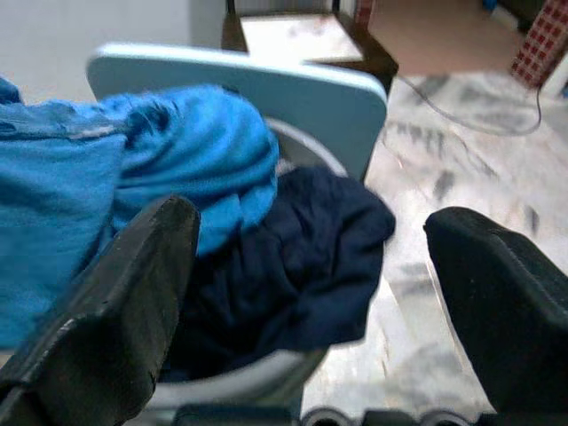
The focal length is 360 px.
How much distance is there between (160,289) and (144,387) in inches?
0.75

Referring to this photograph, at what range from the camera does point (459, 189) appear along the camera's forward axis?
1.211 meters

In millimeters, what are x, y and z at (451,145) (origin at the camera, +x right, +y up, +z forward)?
(633, 243, 1360)

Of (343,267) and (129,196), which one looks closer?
(129,196)

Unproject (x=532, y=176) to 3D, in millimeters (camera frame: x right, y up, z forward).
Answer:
(879, 116, 1268)

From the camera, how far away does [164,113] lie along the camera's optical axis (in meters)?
0.303

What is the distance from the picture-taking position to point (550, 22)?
149.6 centimetres

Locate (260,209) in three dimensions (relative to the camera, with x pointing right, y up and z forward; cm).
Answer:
(-2.3, 0.0, 32.9)

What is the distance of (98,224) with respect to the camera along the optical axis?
0.778ft

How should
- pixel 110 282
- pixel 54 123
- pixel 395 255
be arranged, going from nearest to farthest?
1. pixel 110 282
2. pixel 54 123
3. pixel 395 255

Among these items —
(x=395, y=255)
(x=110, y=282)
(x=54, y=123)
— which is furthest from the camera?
(x=395, y=255)

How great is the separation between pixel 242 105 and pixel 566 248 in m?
1.159

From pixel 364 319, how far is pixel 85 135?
254mm

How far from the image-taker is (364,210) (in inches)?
12.37

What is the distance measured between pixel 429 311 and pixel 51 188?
0.914 m

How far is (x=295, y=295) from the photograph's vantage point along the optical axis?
0.983ft

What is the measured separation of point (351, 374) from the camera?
0.814 metres

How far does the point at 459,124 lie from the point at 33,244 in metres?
1.539

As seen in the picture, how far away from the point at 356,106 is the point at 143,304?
0.400m

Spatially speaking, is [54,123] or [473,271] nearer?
[473,271]

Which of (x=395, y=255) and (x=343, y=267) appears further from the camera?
(x=395, y=255)

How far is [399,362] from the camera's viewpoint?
0.836 metres

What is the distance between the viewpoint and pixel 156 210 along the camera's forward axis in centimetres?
8.4
